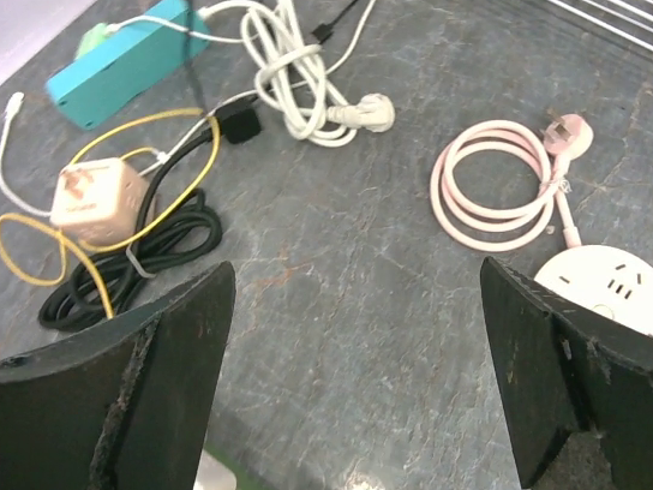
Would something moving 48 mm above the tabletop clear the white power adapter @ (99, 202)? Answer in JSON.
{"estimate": false}

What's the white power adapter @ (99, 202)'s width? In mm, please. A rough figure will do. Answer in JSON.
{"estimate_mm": 65}

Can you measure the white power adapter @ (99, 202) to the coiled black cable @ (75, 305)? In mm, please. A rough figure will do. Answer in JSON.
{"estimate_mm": 97}

